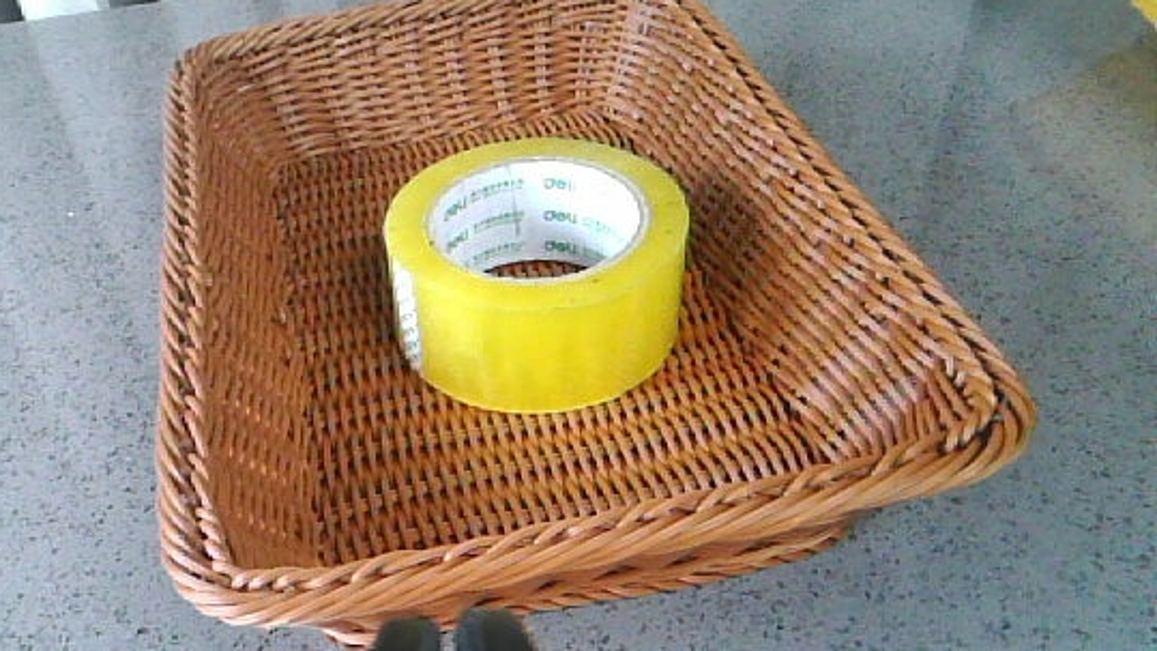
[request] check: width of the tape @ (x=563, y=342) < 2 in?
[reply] No
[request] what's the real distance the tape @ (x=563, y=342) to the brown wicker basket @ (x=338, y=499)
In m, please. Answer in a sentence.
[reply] The tape @ (x=563, y=342) and the brown wicker basket @ (x=338, y=499) sit about 0.092 m from each other.
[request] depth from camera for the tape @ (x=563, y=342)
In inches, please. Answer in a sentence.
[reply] The camera sees the tape @ (x=563, y=342) at a depth of 13.8 in.
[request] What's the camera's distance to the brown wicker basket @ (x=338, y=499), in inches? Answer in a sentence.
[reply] In this image, the depth of the brown wicker basket @ (x=338, y=499) is roughly 13.9 in.
